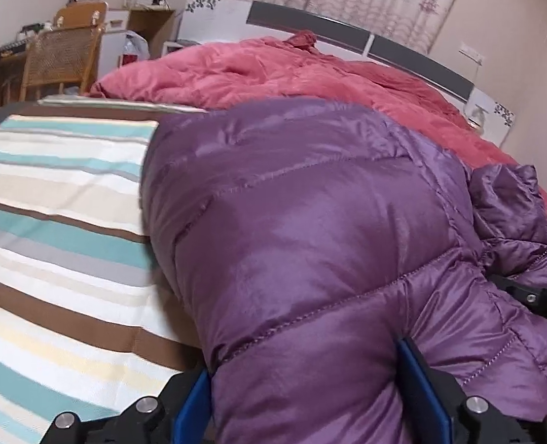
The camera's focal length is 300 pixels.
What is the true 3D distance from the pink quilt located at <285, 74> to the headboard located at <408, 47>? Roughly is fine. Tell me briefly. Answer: Close to 67 inches.
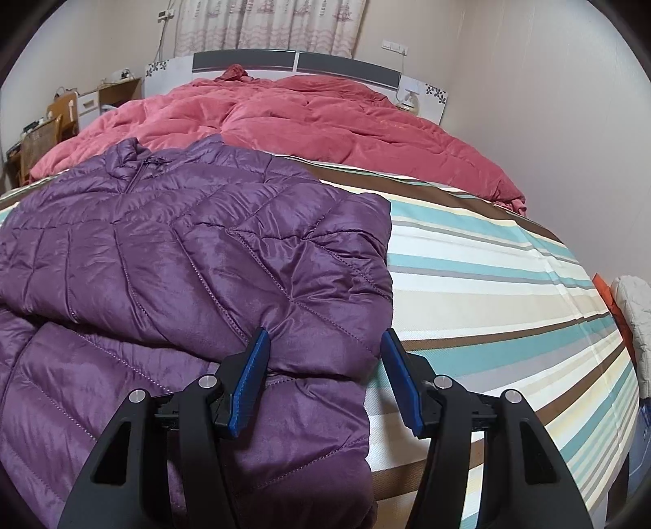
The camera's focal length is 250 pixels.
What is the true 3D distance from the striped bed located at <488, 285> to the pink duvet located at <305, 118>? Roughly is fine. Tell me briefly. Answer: Close to 23 inches.
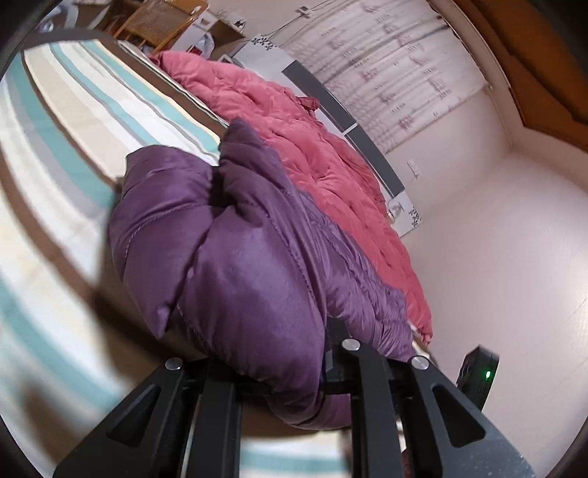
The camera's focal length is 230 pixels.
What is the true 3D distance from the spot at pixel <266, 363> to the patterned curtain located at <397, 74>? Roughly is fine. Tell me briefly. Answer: Close to 102 inches.
